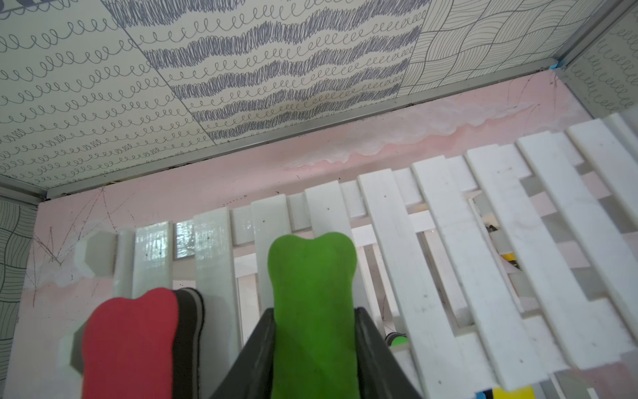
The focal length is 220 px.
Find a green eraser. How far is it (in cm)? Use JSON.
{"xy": [311, 266], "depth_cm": 8.8}
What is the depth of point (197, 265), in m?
0.113
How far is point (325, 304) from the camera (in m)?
0.083
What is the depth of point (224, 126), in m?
0.448
